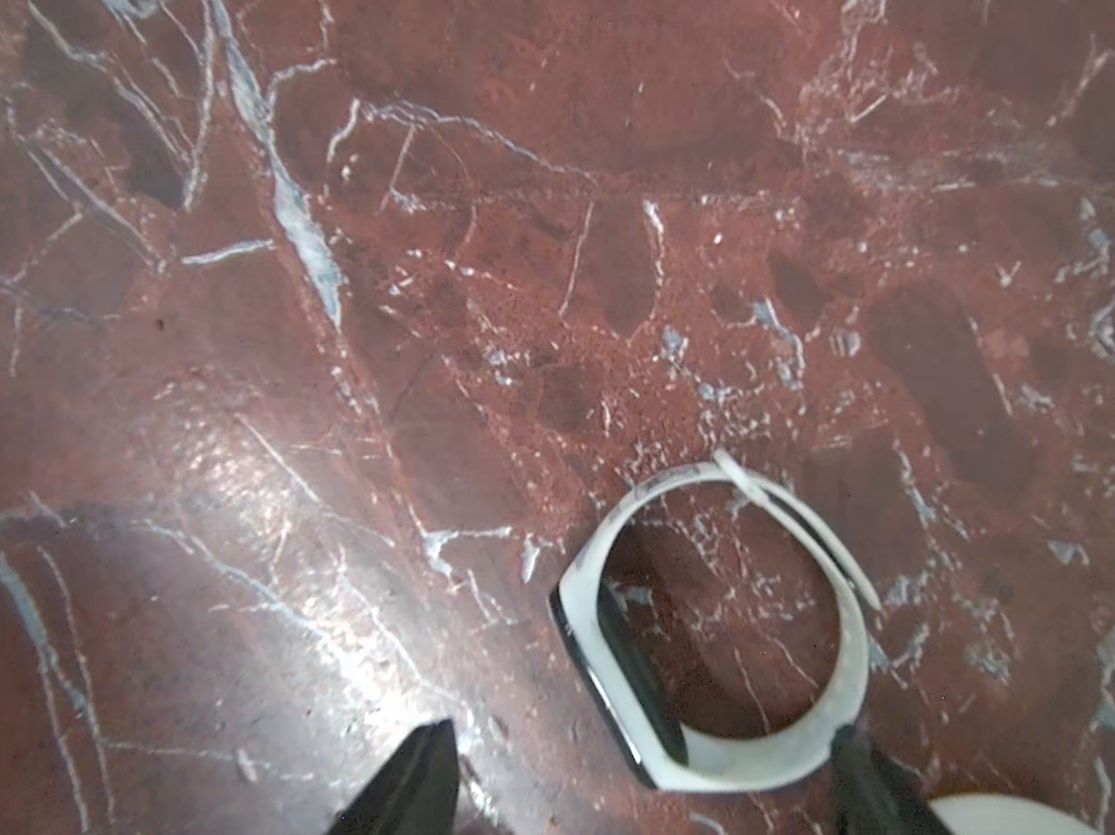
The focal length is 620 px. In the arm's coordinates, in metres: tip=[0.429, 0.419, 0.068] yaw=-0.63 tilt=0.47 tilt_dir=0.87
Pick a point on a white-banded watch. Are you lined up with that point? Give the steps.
White-banded watch: at (612, 681)
Where the gripper would land: (630, 670)
Offset right in the picture ≈ -0.003 m
Offset up in the picture ≈ -0.002 m
Picture right, in the arm's axes = (cos(yaw), sin(yaw)) = (cos(-0.63), sin(-0.63)) = (0.808, -0.589)
Picture up, in the arm's axes = (-sin(yaw), cos(yaw)) = (0.589, 0.808)
Move = offset right × picture right + offset up × picture up = -0.003 × (0.808, -0.589) + (-0.002) × (0.589, 0.808) = (-0.004, 0.000) m
Goal = tip + move = (0.429, 0.419) + (-0.004, 0.000) = (0.425, 0.419) m
Distance to move = √((-0.004)² + 0.000²) = 0.004 m
Lined up (within 0.02 m)? 0.004 < 0.02, so yes
